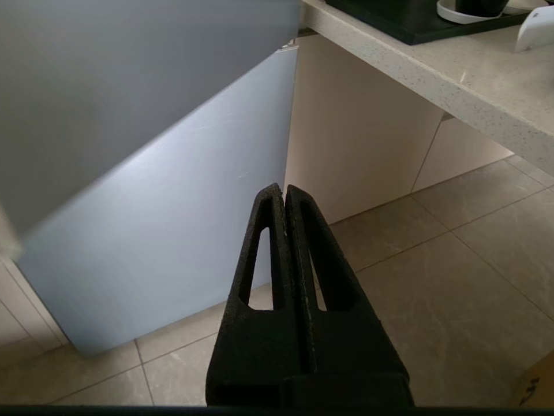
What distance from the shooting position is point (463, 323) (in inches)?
44.91

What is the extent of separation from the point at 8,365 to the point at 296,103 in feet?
3.39

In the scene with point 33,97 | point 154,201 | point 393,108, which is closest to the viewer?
point 33,97

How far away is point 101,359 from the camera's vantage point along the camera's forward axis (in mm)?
1009

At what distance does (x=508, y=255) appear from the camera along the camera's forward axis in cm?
130.8

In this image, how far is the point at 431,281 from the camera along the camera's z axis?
1229mm

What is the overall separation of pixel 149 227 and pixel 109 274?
0.15 metres

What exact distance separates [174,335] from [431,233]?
925 mm

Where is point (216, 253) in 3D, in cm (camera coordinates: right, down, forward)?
(-15.5, 11.5, 95.0)

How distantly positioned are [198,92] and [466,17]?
1.477ft

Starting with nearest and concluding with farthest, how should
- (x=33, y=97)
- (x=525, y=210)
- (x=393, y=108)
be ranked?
(x=33, y=97)
(x=393, y=108)
(x=525, y=210)

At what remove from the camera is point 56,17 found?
0.48 metres

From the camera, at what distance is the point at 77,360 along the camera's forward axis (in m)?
1.00

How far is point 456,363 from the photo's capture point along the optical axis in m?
1.06

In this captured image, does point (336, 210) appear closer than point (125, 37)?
No

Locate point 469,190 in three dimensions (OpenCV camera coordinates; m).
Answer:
(0.737, -0.067, 1.497)

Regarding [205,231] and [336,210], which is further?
[336,210]

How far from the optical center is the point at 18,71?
0.49 m

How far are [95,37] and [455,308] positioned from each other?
3.820 feet

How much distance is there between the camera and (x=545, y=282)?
1245mm

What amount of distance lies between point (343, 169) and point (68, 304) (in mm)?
790

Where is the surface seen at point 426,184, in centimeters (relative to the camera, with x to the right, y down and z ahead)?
(53.1, -8.5, 138.6)
